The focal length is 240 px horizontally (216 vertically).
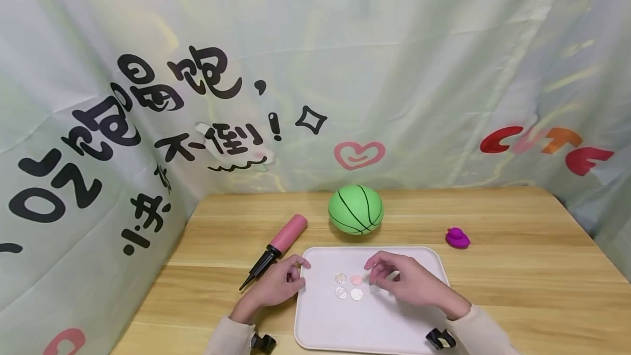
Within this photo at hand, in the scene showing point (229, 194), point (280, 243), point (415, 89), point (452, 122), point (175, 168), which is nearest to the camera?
point (415, 89)

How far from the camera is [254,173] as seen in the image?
0.70 m

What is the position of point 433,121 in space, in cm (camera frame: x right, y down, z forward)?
(24.7, -13.0, 51.5)

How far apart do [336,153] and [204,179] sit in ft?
1.37

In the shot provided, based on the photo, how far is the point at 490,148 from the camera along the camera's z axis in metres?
0.56

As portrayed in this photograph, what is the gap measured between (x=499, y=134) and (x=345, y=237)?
42.8 centimetres

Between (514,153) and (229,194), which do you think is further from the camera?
(229,194)

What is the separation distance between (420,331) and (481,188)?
45.0 cm

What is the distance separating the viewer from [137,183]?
50.5cm

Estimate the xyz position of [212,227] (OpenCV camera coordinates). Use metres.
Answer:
(-0.297, 0.160, 0.692)

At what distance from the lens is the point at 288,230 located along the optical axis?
0.60 metres

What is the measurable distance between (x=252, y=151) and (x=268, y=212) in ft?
0.68

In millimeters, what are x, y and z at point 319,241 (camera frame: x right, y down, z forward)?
(11, 181, 620)

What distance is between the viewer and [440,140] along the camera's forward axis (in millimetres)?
553

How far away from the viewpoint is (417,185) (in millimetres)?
683

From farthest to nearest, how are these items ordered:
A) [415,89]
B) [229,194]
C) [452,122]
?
[229,194] > [452,122] > [415,89]

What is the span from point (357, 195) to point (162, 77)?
48.5 cm

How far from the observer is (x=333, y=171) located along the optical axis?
0.66 metres

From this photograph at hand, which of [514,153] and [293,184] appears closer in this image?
[514,153]

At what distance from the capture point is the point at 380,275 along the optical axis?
0.48 meters

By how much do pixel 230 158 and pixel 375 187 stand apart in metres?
0.41

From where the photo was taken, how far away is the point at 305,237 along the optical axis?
638 mm

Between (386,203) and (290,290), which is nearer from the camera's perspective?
(290,290)
